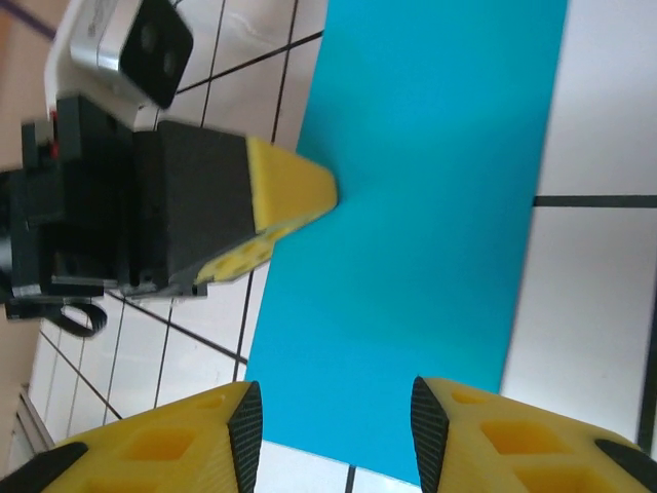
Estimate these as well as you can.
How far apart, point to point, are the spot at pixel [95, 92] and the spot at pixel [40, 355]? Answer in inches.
roughly 22.7 inches
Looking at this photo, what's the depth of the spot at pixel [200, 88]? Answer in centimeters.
The camera is 33.9 centimeters from the spot at pixel [200, 88].
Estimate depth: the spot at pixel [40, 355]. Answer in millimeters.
It's about 589 millimeters away.
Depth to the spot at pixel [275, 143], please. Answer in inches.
The spot at pixel [275, 143] sits about 10.1 inches away.
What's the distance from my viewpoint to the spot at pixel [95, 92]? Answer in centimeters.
16.8 centimeters or so.
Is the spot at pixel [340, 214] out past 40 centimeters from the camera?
no
